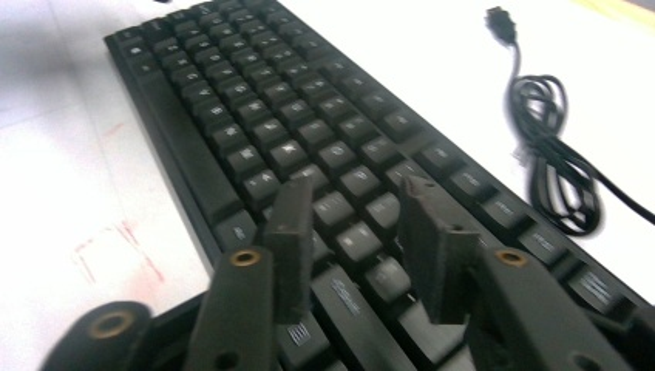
**Which has the lower depth value, the surface at x=95, y=297 or the surface at x=169, y=36?**
The surface at x=95, y=297 is closer.

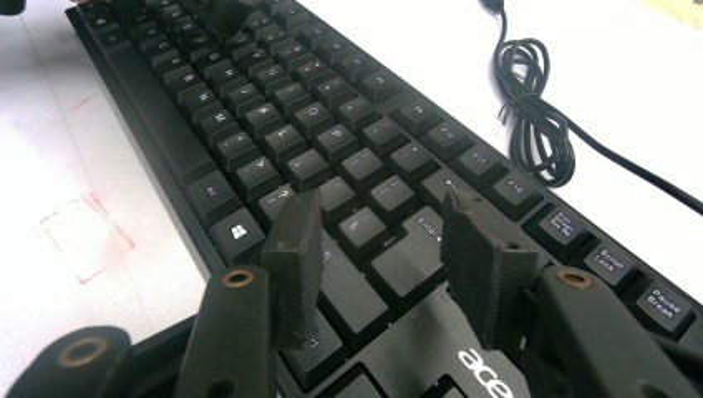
**Which has the lower depth value, the Enter key @ x=426, y=226 or the surface at x=164, y=75?**
The Enter key @ x=426, y=226 is closer.

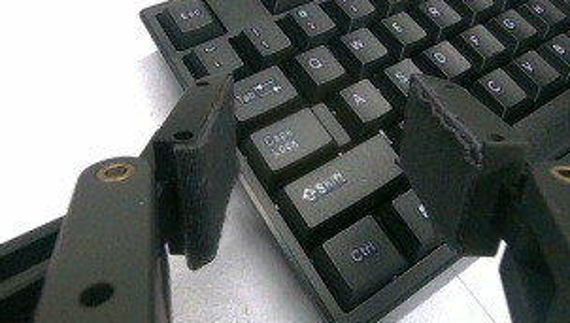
**Which has the lower depth value, the surface at x=163, y=165 or the keyboard @ x=476, y=23?**
The surface at x=163, y=165 is closer.

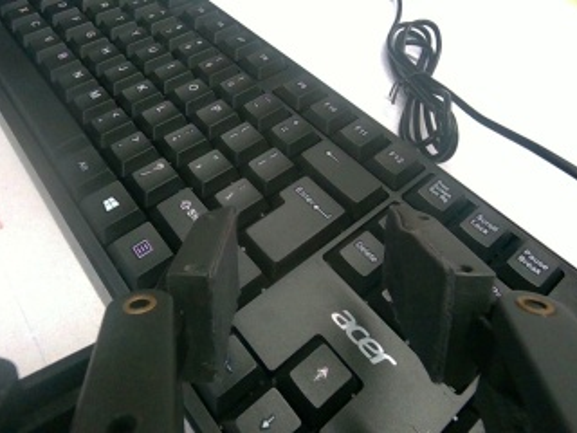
**Which has the lower depth value, the surface at x=267, y=396 or the keyboard @ x=166, y=109?**
The surface at x=267, y=396 is closer.

